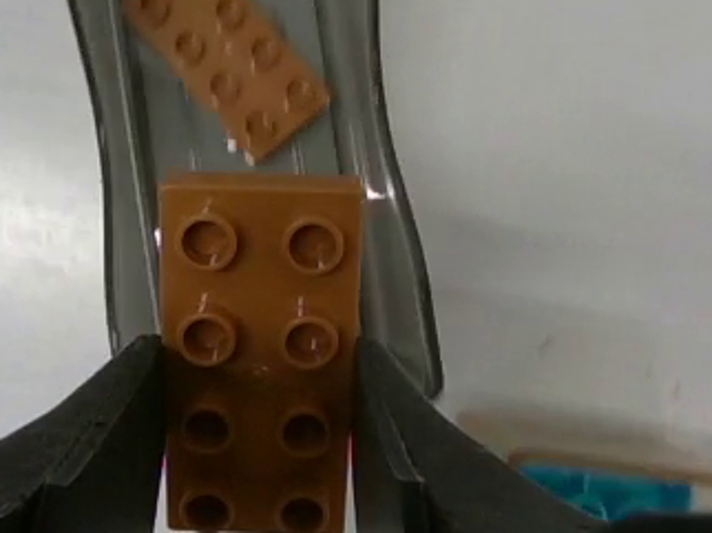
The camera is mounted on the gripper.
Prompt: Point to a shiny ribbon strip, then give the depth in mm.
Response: I don't see a shiny ribbon strip.

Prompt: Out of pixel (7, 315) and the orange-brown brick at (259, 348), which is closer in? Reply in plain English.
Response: The orange-brown brick at (259, 348) is closest.

